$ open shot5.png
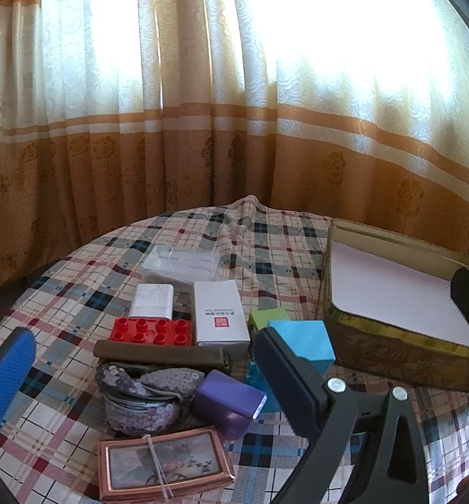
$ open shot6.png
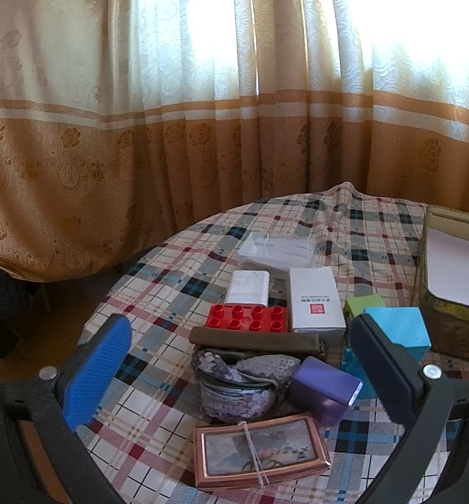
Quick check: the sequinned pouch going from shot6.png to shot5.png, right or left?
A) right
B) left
B) left
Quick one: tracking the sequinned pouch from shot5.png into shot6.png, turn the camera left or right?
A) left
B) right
B) right
